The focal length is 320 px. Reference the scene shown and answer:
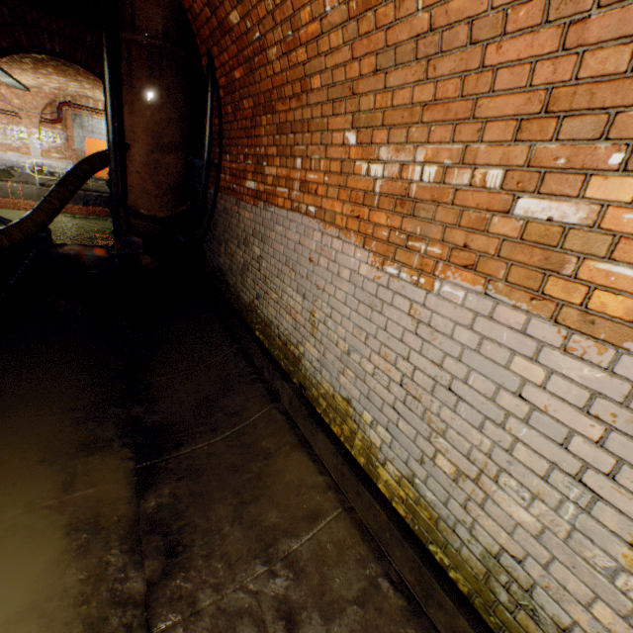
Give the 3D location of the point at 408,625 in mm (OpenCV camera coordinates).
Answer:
(520, 1739, 1780)

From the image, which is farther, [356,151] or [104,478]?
[104,478]

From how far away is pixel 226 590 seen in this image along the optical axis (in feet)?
6.68

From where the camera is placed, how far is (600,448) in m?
1.19

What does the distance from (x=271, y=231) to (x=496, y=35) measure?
257cm

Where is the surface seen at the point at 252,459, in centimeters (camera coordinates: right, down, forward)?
(-58, 129, 286)

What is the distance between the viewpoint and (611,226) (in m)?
1.09

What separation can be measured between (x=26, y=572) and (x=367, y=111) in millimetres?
3717

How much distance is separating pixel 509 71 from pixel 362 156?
97cm

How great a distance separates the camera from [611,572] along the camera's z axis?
119 centimetres

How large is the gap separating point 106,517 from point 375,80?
3621 mm

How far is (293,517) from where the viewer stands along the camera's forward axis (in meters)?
2.39

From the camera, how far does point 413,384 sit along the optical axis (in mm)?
1941

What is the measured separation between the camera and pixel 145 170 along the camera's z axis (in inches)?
164

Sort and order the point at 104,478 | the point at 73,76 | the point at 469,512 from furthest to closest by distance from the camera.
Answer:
the point at 73,76 → the point at 104,478 → the point at 469,512

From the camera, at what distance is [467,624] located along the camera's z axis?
1.62 m

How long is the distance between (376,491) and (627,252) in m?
1.98

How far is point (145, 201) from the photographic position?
4500mm

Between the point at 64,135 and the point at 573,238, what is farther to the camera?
the point at 64,135

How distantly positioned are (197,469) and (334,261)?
218 cm

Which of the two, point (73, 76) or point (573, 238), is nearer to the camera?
point (573, 238)

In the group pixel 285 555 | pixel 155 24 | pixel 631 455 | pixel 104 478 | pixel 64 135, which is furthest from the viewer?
pixel 64 135

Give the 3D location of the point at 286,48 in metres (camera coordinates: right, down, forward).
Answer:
(-0.24, -2.13, 2.52)
